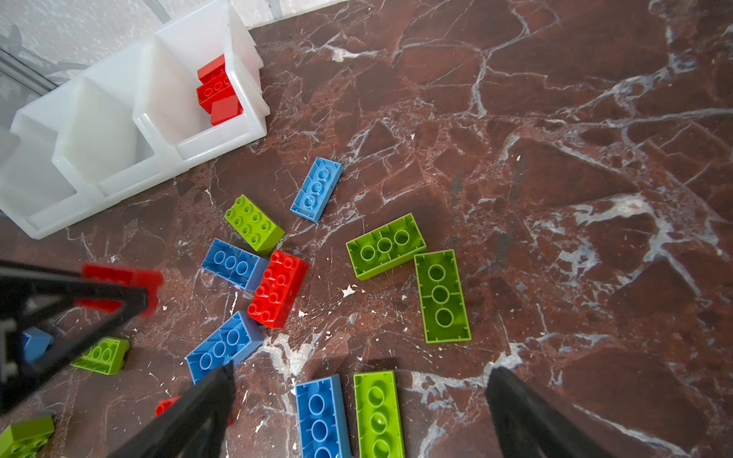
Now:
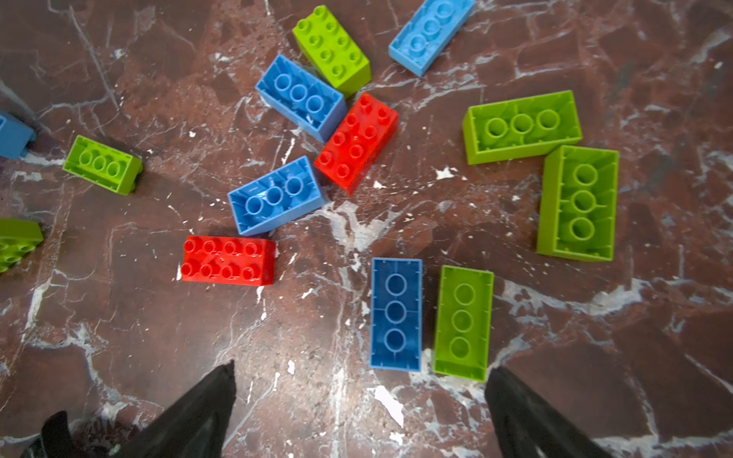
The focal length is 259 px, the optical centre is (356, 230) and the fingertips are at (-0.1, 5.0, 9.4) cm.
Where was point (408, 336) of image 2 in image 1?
[332, 452]
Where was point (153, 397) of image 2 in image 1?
out of view
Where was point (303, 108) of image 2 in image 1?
[235, 273]
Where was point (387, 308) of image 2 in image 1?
[313, 428]
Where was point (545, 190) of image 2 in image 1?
[418, 288]
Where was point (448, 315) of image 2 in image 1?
[366, 420]
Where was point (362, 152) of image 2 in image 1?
[278, 297]
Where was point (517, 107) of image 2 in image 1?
[379, 233]
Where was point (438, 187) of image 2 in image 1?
[345, 304]
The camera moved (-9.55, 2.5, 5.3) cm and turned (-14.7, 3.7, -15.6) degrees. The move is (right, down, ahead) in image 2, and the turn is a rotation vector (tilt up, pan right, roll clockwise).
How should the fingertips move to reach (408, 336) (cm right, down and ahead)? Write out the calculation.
Same point in image 1: (332, 452)
Lens distortion: small
Without the rotation = (332, 452) rotated by (14.7, -3.7, 15.6) degrees = (278, 345)
Disparity in x = 278 - 408 = -130 px
Pixels from centre = 278 - 356 = -78 px
Depth = (focal length * move right - pixels from centre * move ahead) / disparity = (259 * (-9.55) - (-78) * 5.3) / (-130) = (-2473.45 - (-413.4)) / (-130) = -2060.05 / (-130) = 15.8 cm
Right of the camera ≈ 3.2 cm
Down from the camera ≈ 6.1 cm
From the fingertips = (right, down, depth) - fingertips = (3.2, 6.1, 15.8) - (-0.1, 5.0, 9.4) = (3.3, 1.1, 6.4) cm
Would the fingertips close on that exact spot? no
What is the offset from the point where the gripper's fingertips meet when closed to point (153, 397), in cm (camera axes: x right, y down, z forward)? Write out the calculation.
Same point in image 1: out of view, so can't triangulate
Depth by eye ≈ 20.1 cm
Right of the camera ≈ -15.8 cm
Down from the camera ≈ 12.2 cm
From the fingertips = (right, down, depth) - fingertips = (-15.8, 12.2, 20.1) - (-0.1, 5.0, 9.4) = (-15.7, 7.2, 10.7) cm
Would the fingertips close on that exact spot? no
